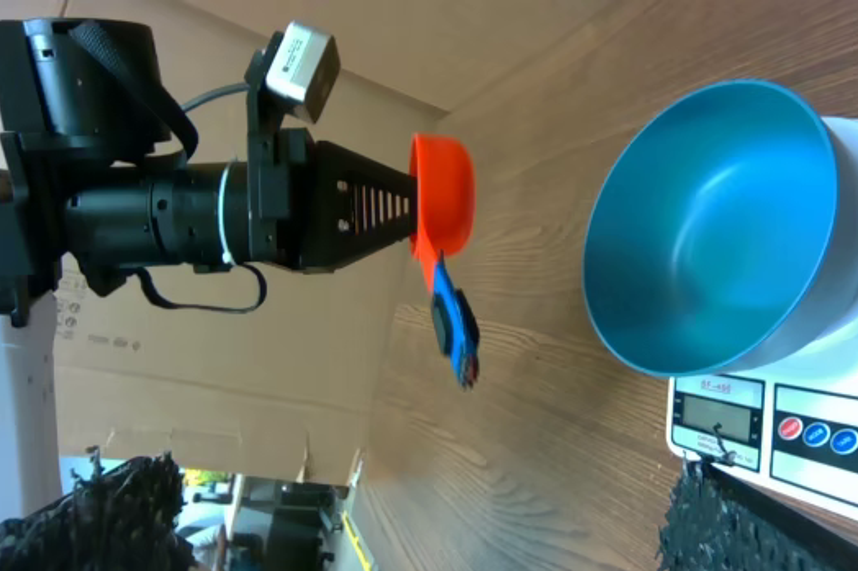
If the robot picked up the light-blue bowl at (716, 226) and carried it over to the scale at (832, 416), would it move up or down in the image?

down

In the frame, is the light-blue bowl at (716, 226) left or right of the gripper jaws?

right

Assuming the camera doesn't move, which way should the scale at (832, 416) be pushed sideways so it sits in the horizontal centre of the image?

left

